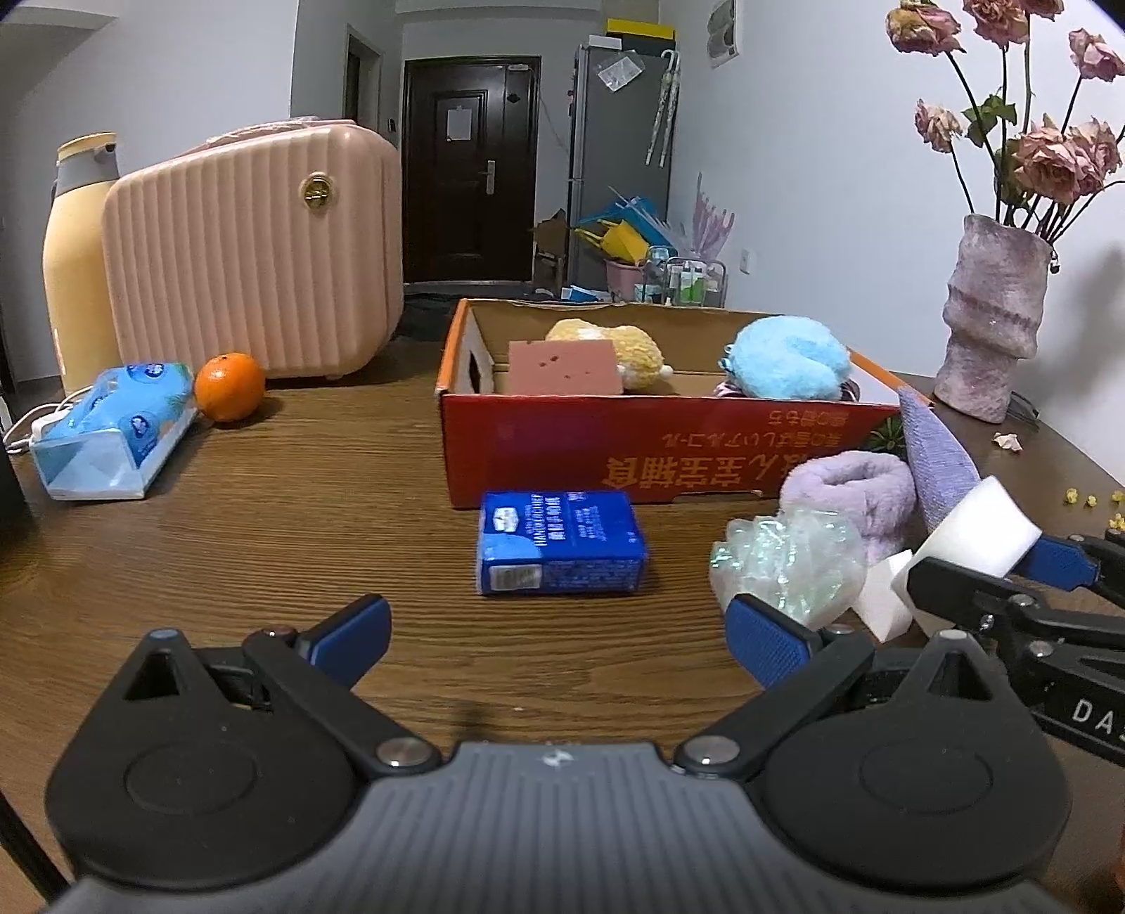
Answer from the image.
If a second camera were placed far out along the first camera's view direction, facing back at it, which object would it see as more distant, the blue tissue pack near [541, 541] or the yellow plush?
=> the blue tissue pack
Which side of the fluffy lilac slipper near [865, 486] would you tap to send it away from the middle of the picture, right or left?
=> left
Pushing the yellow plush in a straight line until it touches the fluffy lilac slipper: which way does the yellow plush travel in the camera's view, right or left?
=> right
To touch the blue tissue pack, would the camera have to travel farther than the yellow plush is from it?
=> no
